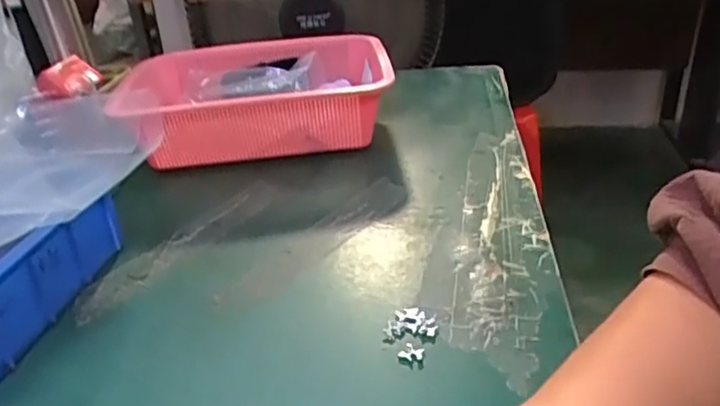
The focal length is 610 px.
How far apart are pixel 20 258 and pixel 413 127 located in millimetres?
431

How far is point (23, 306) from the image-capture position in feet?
1.381

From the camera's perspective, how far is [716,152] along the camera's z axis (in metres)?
2.403

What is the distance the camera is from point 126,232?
545mm

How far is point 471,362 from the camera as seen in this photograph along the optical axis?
38.4 cm

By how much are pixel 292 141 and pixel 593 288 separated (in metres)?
1.136

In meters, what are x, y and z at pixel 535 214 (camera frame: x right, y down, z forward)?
(0.153, 0.010, 0.535)

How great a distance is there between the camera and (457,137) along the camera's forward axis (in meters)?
0.683

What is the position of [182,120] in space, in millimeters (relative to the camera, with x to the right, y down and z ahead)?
(-175, -81, 602)

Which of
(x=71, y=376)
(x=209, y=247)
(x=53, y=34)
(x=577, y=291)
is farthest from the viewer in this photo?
(x=577, y=291)

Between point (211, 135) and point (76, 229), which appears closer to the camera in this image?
point (76, 229)

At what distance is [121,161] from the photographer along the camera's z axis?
0.470m

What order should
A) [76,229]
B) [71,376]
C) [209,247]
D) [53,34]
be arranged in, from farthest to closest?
[53,34], [209,247], [76,229], [71,376]

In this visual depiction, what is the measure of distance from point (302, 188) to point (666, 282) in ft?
1.236

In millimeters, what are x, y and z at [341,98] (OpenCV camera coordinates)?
(-19, -102, 601)

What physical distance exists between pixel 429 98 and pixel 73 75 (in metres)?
0.415

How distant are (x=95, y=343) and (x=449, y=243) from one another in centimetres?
27.7

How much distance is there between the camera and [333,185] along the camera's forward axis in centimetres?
62.2

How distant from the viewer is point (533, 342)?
15.53 inches

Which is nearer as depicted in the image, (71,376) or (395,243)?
(71,376)

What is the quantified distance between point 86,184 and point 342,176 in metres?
0.258

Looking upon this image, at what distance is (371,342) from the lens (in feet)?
1.335

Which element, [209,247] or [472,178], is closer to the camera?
[209,247]
